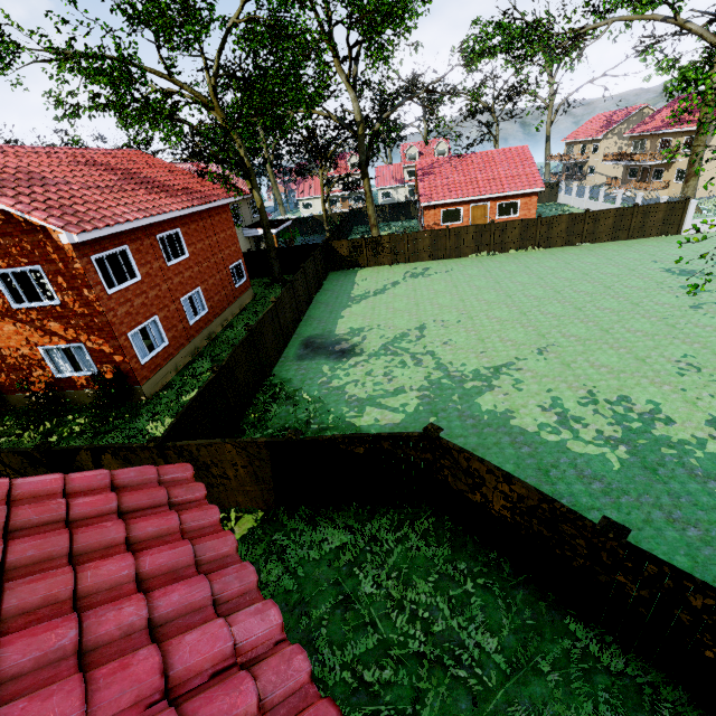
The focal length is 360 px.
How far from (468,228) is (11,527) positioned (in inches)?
1141

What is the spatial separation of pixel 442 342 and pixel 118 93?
1821 centimetres

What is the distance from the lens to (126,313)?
14.1 meters

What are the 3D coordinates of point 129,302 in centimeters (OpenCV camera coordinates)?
(-909, -220, 1423)

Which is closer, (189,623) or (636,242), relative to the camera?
(189,623)

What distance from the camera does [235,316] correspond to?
23.0m

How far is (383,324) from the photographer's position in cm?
1878

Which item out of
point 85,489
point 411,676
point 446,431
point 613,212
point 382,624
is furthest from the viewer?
point 613,212

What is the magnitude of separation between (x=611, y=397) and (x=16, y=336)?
21598 mm

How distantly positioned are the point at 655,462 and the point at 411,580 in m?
7.04

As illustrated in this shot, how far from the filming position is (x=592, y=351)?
45.7ft

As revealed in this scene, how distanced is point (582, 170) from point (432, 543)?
71.6 m

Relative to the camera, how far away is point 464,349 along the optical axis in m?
15.4

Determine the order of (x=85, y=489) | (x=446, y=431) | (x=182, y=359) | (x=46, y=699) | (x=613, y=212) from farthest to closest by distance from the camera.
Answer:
(x=613, y=212), (x=182, y=359), (x=446, y=431), (x=85, y=489), (x=46, y=699)

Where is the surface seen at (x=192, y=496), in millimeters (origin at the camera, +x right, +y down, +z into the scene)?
(-2256, 1889, 4895)

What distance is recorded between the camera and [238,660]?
3.07 meters

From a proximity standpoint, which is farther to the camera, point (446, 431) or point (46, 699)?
point (446, 431)

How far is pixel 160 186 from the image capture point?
18391 millimetres

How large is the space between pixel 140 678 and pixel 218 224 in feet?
74.9

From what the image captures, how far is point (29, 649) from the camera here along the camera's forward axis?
8.66 ft

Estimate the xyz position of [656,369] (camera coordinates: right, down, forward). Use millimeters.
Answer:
(10332, 407, 12406)

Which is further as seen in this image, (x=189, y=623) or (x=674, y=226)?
(x=674, y=226)

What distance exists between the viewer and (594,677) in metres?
5.62
